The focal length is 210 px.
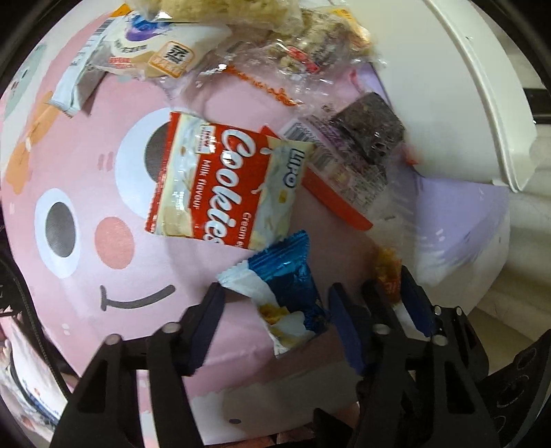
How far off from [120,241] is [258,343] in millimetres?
111

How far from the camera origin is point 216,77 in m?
0.10

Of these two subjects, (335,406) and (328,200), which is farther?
(335,406)

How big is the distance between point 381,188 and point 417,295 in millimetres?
77

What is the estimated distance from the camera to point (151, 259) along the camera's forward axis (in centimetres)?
10.8

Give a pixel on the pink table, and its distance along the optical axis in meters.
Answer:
(103, 327), 0.104 meters

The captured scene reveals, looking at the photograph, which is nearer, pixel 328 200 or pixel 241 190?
pixel 241 190

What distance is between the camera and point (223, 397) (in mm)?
135

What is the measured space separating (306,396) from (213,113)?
23.1cm

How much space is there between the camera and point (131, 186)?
0.323 ft

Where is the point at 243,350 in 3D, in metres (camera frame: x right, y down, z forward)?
(-0.021, 0.081, 0.131)

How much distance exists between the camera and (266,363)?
0.450 feet

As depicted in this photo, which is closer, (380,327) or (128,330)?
(380,327)

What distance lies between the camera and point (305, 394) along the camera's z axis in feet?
0.50

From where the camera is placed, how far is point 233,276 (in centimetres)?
10.5

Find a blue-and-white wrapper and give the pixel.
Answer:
[289, 296]

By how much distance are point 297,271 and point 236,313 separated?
0.167ft

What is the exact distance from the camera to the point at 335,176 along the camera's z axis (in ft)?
0.39

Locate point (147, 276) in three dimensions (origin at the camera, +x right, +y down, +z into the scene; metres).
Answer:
(-0.076, 0.025, 0.109)
